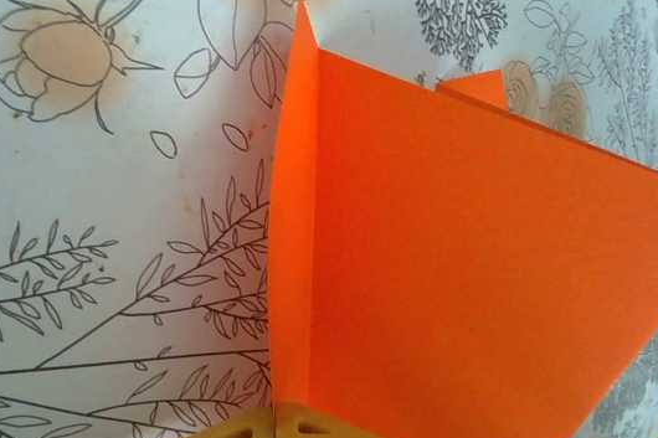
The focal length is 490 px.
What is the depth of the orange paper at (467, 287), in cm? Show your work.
True size ≈ 7.7 cm
Edges: (273, 189), (624, 367)
Size in pixels = sqrt((624 - 273)^2 + (367 - 189)^2) = 394 px
Depth = focal length * true size / size in pixels = 490 * 7.7 / 394 = 9.6 cm
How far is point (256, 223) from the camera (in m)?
0.105
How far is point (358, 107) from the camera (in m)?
0.100
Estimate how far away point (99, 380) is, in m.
0.089
